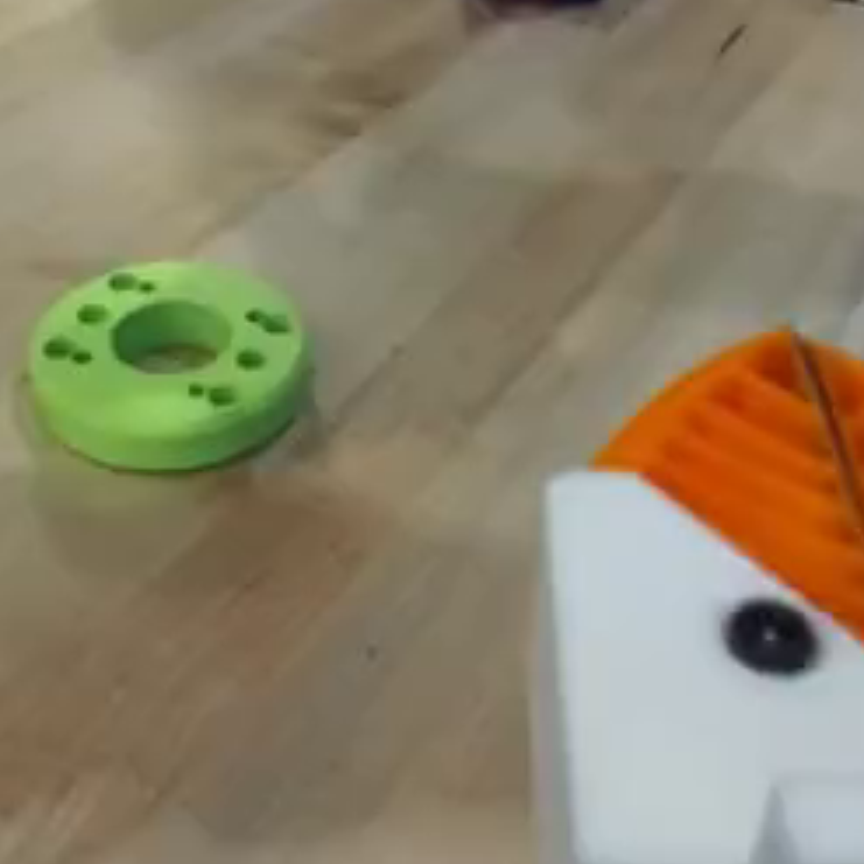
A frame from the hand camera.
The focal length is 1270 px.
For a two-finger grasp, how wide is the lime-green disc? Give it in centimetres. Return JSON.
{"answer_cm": 8.6}
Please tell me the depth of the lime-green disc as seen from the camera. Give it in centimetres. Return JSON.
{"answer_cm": 43.5}
